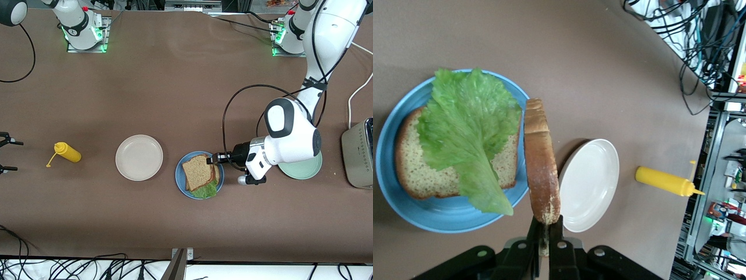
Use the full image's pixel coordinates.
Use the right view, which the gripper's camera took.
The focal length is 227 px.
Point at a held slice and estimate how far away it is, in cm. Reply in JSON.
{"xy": [542, 175], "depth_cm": 12.6}
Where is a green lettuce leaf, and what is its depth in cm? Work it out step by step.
Pixel: (473, 140)
Edge pixels: (462, 195), (473, 69)
Span in pixels = √((473 − 462)² + (195 − 69)²) = 126 px
True span ≈ 14.0 cm
Depth = focal length × true span ÷ span in pixels = 227 × 14.0 ÷ 126 = 25.2 cm
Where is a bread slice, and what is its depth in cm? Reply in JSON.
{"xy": [414, 169], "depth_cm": 23.5}
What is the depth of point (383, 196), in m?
0.24
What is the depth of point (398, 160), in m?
0.22
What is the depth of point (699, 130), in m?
1.18
